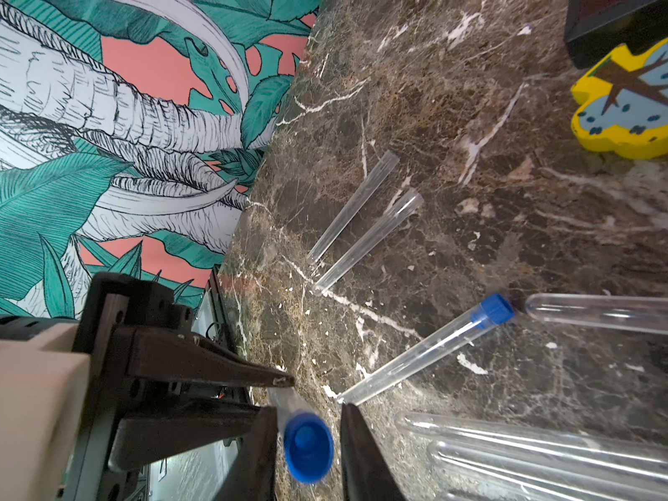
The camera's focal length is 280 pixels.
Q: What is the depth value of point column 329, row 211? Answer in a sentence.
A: Seen from the camera, point column 329, row 211 lies at a depth of 35.4 centimetres.
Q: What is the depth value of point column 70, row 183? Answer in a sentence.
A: Seen from the camera, point column 70, row 183 lies at a depth of 49.1 centimetres.
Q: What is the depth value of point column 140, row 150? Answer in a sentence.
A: Seen from the camera, point column 140, row 150 lies at a depth of 53.0 centimetres.
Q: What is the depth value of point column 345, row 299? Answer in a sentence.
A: Seen from the camera, point column 345, row 299 lies at a depth of 29.1 centimetres.
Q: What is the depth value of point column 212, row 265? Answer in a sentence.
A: Seen from the camera, point column 212, row 265 lies at a depth of 69.4 centimetres.
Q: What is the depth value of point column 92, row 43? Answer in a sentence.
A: Seen from the camera, point column 92, row 43 lies at a depth of 44.1 centimetres.
